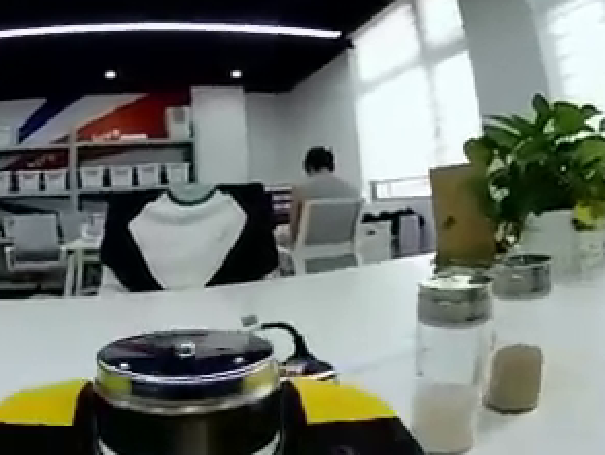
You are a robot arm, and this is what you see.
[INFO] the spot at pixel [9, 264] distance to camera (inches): 135.0
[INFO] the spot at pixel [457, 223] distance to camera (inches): 40.1
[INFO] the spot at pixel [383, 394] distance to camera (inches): 15.2
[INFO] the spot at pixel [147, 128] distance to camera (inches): 187.7
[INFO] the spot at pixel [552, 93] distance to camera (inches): 87.8
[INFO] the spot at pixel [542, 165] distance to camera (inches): 29.9
